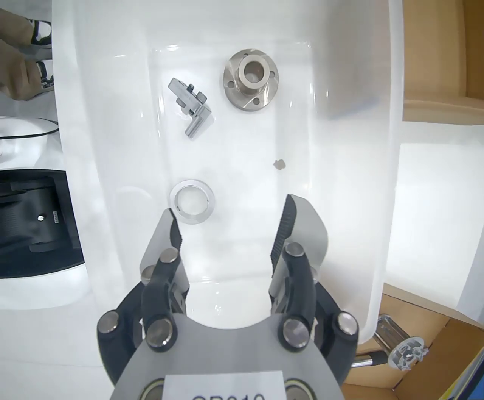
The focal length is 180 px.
I'd like the distance from the camera to the round silver disc near [258, 74].
Options: 9.5 cm | 17.0 cm | 2.9 cm | 5.3 cm
Answer: 17.0 cm
Now find how far the round silver disc near [258, 74] is from the small grey bracket near [192, 104].
Options: 3.5 cm | 7.0 cm
Answer: 7.0 cm
How wide is the round silver disc near [258, 74], so I know how far to open the claw?
Options: 5.8 cm | 1.6 cm | 3.1 cm | 0.8 cm
Answer: 5.8 cm
